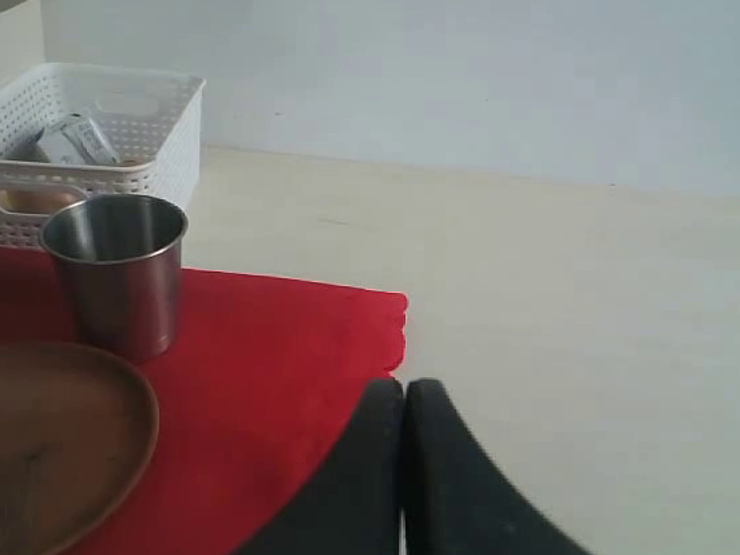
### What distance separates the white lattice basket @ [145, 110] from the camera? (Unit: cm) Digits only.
62.0

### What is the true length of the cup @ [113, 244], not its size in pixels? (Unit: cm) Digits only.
9.2

